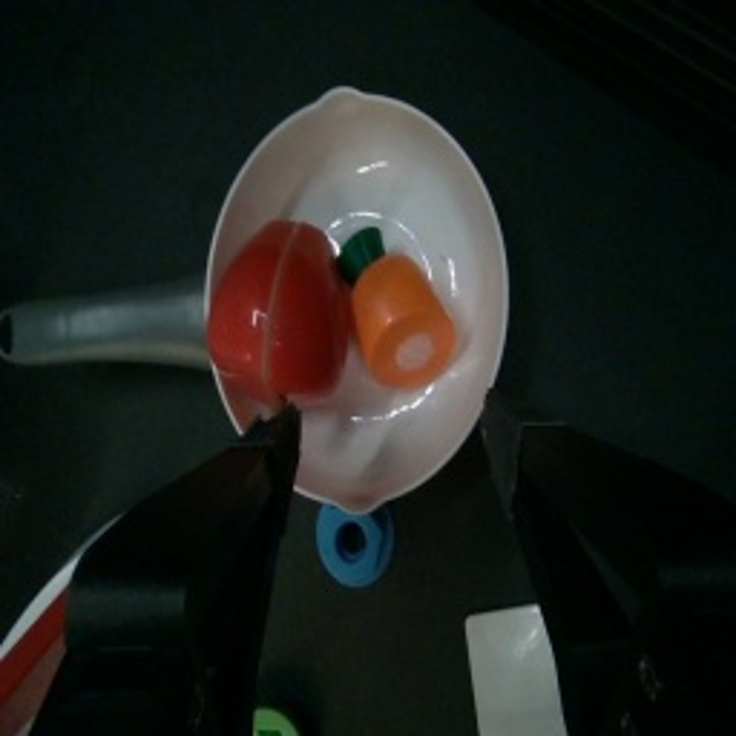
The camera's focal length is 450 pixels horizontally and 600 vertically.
camera to the surface at (87, 530) distance pls
=> 20.4 cm.
Could you check if the surface at (516, 326) is closer to the camera than 25 cm?
=> Yes.
Depth of the surface at (47, 472) from the viewer?
=> 20.7 cm.
Distance from the surface at (516, 326) to the surface at (631, 438)?
=> 5.3 cm.
Which of the surface at (191, 380) and the surface at (631, 438) is at the front, depth-wise?
=> The surface at (631, 438).
